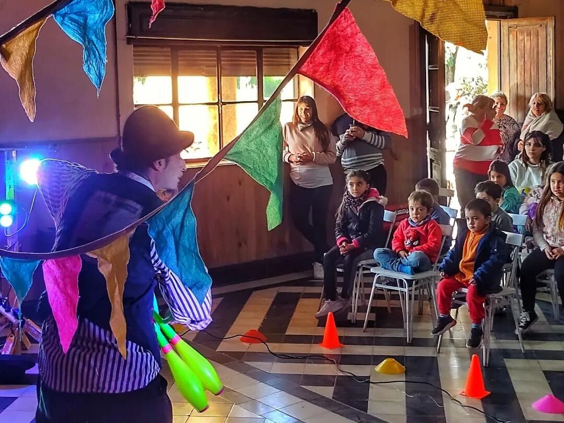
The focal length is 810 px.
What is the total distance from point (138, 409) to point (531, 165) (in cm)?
456

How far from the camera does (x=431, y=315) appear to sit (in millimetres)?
5133

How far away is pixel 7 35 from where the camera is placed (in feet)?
6.11

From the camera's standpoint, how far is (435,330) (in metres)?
4.48

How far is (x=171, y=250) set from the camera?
67.5 inches

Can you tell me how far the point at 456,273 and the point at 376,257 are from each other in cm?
55

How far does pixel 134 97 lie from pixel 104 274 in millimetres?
4229

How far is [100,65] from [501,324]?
3545 millimetres

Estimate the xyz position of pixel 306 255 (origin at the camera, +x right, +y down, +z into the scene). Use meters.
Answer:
(0.21, 0.36, 6.69)

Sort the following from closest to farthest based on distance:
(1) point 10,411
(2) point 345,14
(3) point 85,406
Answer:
(2) point 345,14, (3) point 85,406, (1) point 10,411

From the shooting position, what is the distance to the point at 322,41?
1595 mm

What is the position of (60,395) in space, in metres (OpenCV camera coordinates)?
(-0.52, 0.44, 1.90)

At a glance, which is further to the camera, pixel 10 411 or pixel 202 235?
pixel 202 235

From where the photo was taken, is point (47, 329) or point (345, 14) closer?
point (345, 14)

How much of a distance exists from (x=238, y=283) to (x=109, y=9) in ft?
14.3

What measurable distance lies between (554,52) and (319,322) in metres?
4.35

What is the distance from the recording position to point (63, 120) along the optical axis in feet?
17.5

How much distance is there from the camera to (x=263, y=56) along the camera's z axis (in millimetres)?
6359

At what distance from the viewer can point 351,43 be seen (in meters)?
1.62

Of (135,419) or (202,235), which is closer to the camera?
(135,419)

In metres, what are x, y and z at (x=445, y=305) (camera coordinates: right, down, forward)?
(0.91, 0.53, 4.49)

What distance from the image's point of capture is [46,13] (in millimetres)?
1910

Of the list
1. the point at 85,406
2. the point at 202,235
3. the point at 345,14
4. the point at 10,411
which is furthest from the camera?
the point at 202,235
